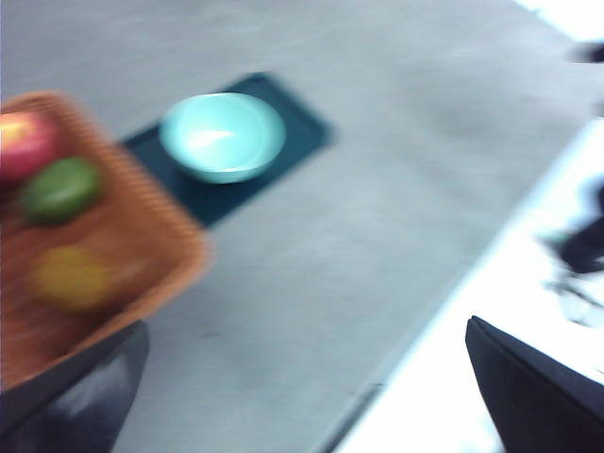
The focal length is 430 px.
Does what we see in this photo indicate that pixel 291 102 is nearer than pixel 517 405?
No

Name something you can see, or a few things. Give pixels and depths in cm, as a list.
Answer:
- mint-green bowl [224, 137]: 56.3 cm
- golden oval fruit [71, 276]: 38.5 cm

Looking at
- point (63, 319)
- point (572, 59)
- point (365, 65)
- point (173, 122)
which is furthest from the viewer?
point (572, 59)

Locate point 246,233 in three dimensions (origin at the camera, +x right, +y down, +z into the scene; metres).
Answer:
(-0.074, 0.007, 0.505)

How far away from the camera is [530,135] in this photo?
689 millimetres

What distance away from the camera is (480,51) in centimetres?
78.2

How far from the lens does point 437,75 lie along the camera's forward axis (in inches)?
28.56

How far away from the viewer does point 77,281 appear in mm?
386

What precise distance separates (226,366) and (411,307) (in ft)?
0.71

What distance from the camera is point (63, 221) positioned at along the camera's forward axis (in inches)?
17.23

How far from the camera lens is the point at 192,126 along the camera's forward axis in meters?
0.53

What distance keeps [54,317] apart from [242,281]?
182mm

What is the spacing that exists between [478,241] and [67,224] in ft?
1.61

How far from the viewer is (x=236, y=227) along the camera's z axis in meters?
0.51

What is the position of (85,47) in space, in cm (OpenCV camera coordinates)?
(-31.9, -25.6, 61.3)

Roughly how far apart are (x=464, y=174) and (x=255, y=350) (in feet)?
1.28

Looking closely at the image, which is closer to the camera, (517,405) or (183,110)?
(517,405)

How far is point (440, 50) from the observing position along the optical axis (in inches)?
29.97
